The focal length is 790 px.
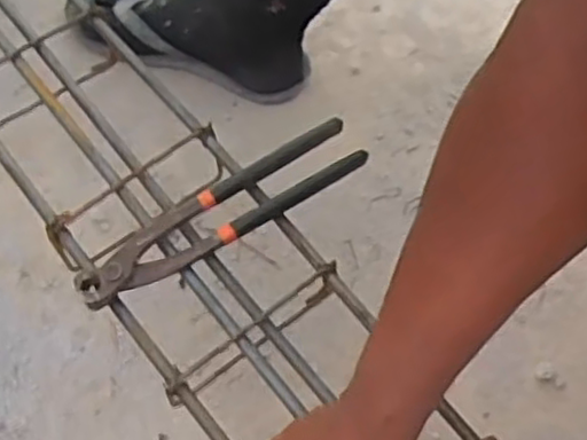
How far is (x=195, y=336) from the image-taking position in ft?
2.27

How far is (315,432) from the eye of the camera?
1.371 feet

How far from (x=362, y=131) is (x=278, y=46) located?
0.13 metres

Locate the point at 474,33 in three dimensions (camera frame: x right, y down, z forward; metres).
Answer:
(0.208, -0.215, 0.909)

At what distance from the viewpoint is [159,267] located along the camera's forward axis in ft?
1.82

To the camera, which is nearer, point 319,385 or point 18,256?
point 319,385

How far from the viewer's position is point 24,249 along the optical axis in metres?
0.72

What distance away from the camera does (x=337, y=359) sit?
26.79 inches

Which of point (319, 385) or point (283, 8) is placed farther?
point (283, 8)

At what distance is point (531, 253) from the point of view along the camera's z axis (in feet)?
1.17

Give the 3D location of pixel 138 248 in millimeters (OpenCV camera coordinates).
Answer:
(-110, 20, 556)

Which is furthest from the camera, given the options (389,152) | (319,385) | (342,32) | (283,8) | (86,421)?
(342,32)

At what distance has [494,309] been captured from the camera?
370 mm

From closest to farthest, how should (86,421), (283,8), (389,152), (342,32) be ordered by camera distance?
(86,421)
(283,8)
(389,152)
(342,32)

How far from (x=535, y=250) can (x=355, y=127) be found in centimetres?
47.1

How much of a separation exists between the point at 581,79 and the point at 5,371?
1.724 feet

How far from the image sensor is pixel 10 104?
0.83 metres

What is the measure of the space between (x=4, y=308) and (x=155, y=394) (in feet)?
0.53

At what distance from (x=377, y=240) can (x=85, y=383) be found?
0.960ft

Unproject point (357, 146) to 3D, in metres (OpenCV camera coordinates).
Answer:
(0.065, -0.076, 0.808)

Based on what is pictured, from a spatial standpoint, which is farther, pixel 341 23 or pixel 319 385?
pixel 341 23

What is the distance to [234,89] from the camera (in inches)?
32.80

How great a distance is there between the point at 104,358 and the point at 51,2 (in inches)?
14.14
